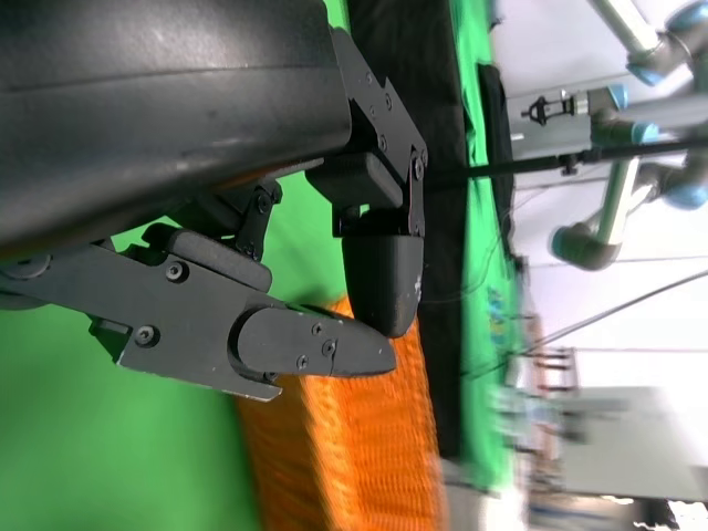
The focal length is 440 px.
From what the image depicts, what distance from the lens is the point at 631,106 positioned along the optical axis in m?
1.329

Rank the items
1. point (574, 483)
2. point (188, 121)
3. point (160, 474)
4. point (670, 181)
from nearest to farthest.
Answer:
point (188, 121)
point (160, 474)
point (574, 483)
point (670, 181)

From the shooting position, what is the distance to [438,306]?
0.868 m

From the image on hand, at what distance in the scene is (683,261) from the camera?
1649 millimetres

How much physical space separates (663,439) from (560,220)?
85.1 cm

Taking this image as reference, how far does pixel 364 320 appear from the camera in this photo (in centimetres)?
14.0

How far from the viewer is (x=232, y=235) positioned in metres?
0.121

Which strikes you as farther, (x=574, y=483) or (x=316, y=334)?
(x=574, y=483)

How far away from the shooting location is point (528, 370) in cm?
108.1

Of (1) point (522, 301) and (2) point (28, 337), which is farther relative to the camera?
(1) point (522, 301)

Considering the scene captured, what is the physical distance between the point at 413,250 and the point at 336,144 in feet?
0.181

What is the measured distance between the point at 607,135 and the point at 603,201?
0.615ft

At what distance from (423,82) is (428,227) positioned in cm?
26.5

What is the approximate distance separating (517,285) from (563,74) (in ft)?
2.536

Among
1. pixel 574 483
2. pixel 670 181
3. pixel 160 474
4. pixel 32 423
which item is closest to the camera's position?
pixel 32 423

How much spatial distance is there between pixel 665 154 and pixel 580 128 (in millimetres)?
782

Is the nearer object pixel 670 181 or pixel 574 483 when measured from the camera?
pixel 574 483

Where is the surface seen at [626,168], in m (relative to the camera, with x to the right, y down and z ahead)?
(0.733, -0.269, 1.188)

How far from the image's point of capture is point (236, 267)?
0.096 metres

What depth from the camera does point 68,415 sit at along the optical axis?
196 millimetres

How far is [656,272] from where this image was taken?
5.550 ft

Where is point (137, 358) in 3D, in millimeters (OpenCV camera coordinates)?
(-40, 17, 77)

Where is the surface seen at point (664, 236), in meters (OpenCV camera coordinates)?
(1.150, -0.114, 1.631)
